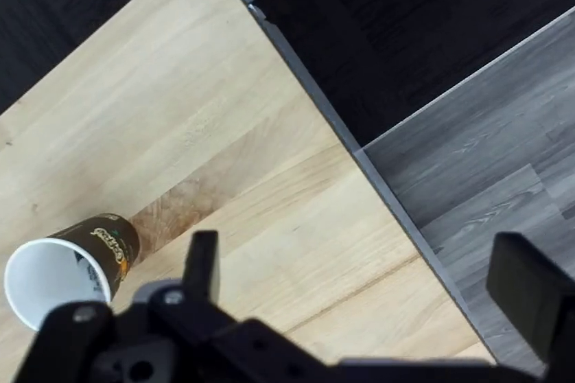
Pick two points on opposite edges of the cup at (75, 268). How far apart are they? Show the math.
True size ~ 12.1 cm
Opposite edges: (6, 296), (138, 244)
Apparent size = sqrt((138 - 6)**2 + (296 - 244)**2) = 142 px
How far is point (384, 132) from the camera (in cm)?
131.3
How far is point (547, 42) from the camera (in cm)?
120.4
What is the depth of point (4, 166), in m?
0.497
